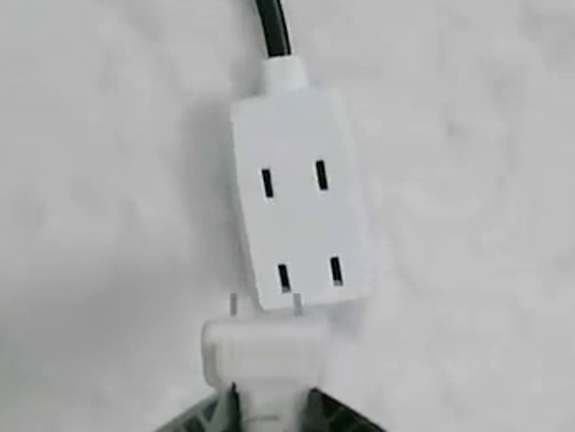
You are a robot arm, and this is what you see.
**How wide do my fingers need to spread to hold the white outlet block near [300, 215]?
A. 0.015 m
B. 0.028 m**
B

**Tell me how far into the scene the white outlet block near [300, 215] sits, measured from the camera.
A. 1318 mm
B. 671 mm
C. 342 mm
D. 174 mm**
D

